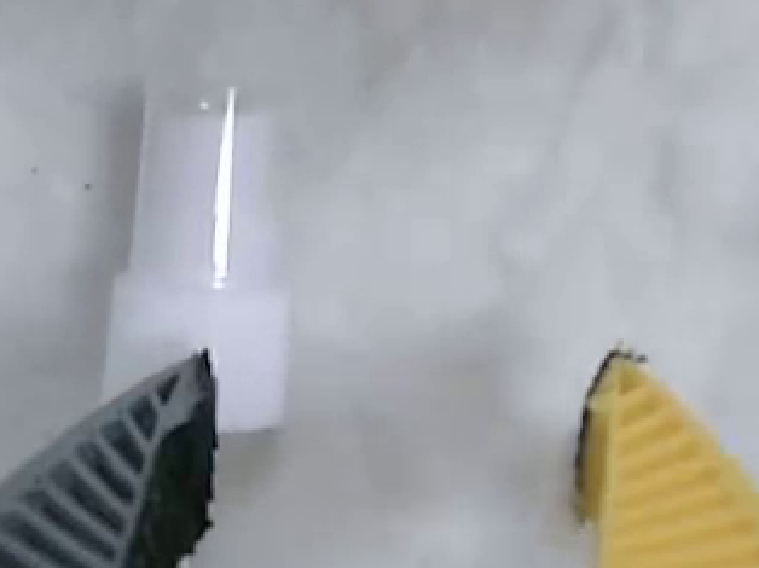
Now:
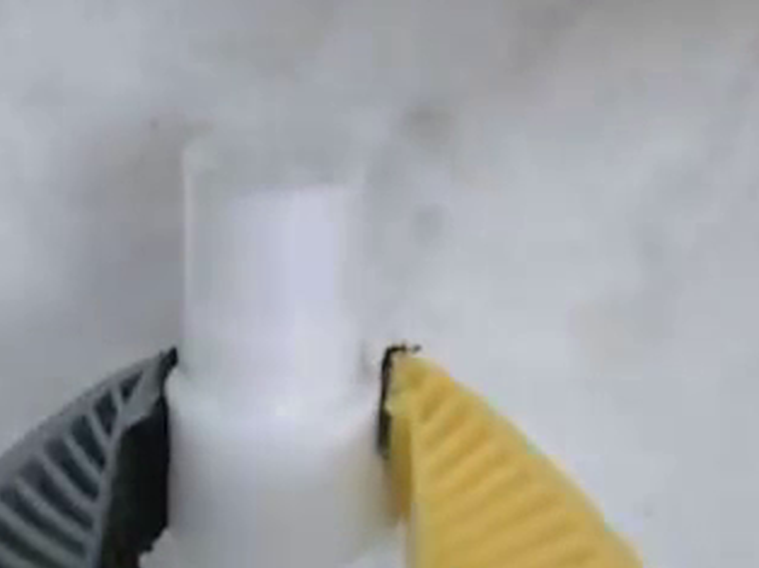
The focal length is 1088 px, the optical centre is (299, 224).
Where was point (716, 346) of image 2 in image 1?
[568, 354]
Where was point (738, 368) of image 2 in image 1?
hidden
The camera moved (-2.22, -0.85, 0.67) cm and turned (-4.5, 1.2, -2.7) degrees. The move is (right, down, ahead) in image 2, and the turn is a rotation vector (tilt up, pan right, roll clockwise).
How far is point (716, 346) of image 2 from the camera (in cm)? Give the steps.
Same point in image 1: (568, 354)
Lens distortion: small
With the camera's turn undone = (568, 354) rotated by (4.5, -1.2, 2.7) degrees = (538, 279)
Parallax in x = 538 − 716 = -178 px
Pixels from centre = 538 − 299 = 239 px
Depth = (focal length × move right − pixels from centre × move ahead) ÷ parallax = (1088 × (-2.22) − 239 × 0.67) ÷ (-178) = (-2415.36 − 160.13) ÷ (-178) = -2575.49 ÷ (-178) = 14.5 cm
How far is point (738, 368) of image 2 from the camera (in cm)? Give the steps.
Same point in image 1: hidden, so can't triangulate
Depth by eye ≈ 14.4 cm
